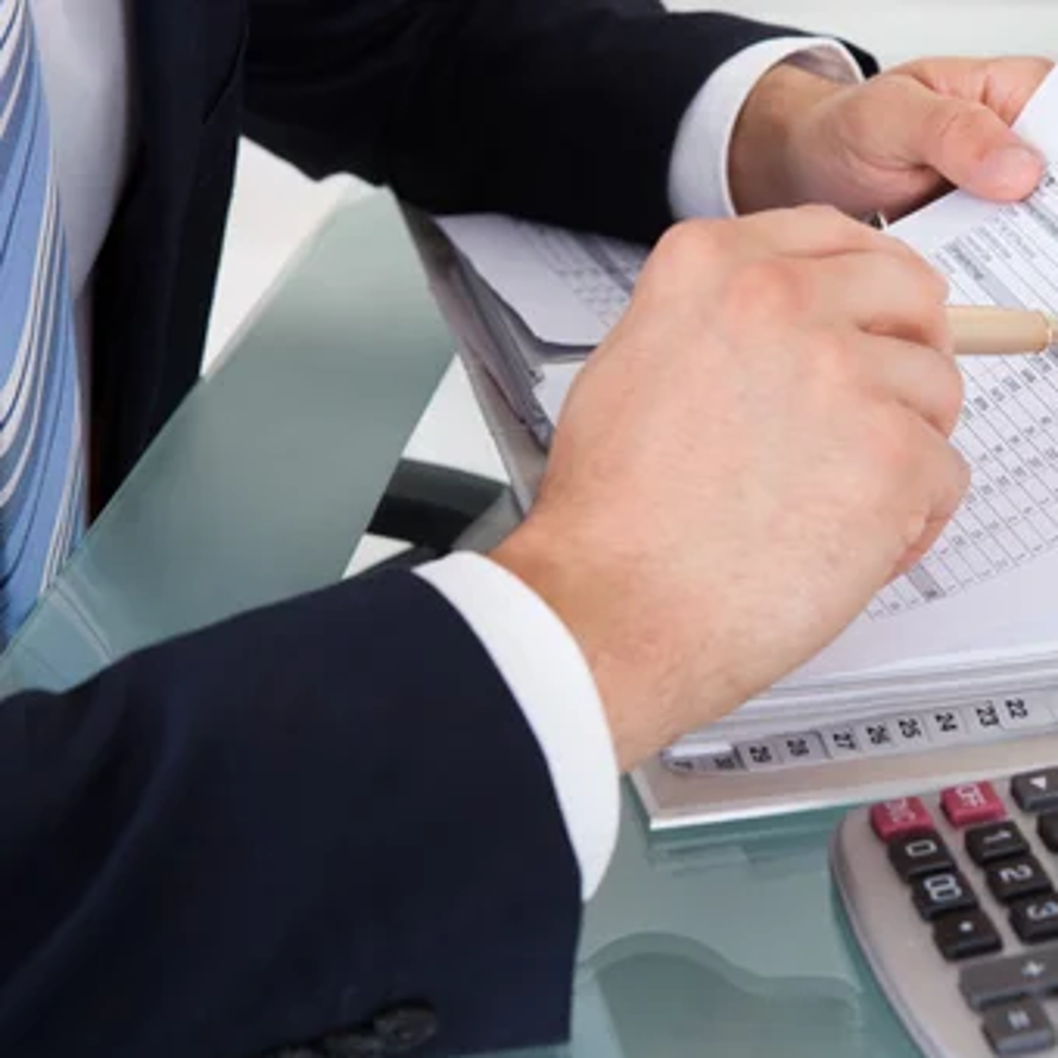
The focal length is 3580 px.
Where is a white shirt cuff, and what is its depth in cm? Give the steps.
Position in the image: (546, 698)
Edge pixels: (477, 555), (614, 854)
Span in pixels = √((614 - 477)² + (854 - 555)²) = 329 px
Physical span ≈ 6.5 cm
Distance from the camera = focal length × physical span / span in pixels = 3580 × 6.5 / 329 = 70.7 cm
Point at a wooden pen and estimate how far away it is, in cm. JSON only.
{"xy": [1012, 331], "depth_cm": 84.8}
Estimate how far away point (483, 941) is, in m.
0.707
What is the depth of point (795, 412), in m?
0.761
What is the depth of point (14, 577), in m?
0.896
